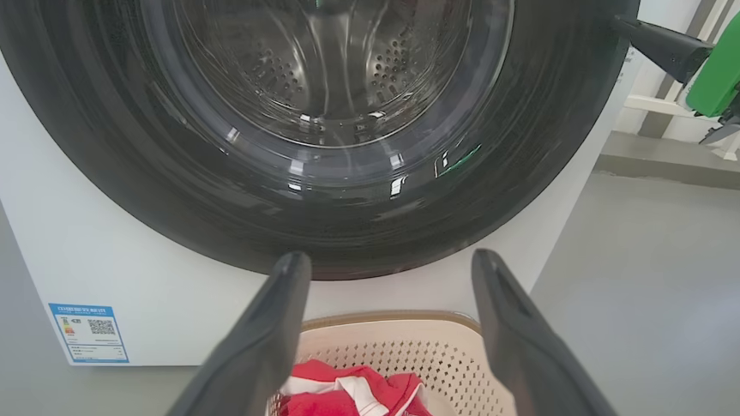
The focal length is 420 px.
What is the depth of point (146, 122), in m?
0.356
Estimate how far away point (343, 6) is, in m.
0.372
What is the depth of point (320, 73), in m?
0.411
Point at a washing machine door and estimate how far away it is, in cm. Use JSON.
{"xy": [55, 66], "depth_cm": 30.9}
